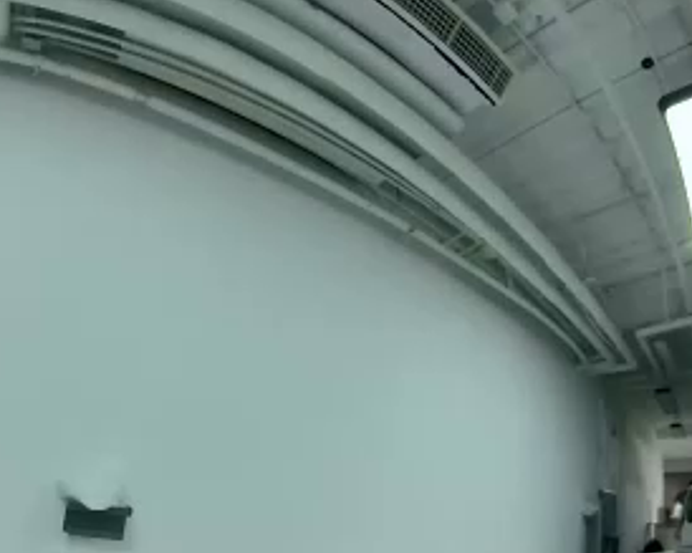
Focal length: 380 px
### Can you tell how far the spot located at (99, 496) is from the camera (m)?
The range from the camera to the spot located at (99, 496) is 0.74 meters.

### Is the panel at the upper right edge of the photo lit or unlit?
It is lit.

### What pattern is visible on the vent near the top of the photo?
The vent has a grille with a fine grid of slats and openings.

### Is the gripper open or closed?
No gripper is visible.

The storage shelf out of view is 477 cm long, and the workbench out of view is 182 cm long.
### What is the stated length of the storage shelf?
The stated length of the storage shelf is 477 cm.

